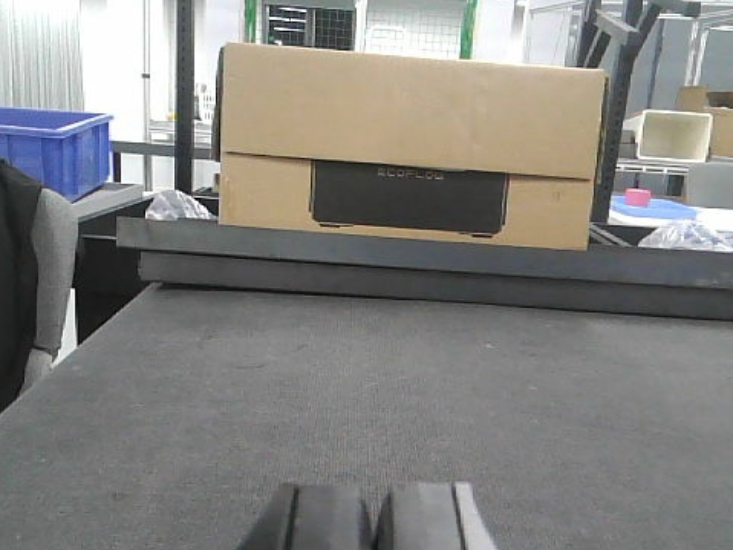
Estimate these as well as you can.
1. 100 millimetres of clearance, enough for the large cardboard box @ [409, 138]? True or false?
false
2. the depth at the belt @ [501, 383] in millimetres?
677 millimetres
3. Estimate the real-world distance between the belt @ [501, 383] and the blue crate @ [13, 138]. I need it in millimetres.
1250 millimetres
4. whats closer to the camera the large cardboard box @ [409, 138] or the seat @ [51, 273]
the large cardboard box
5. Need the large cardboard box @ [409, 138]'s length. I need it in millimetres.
473 millimetres
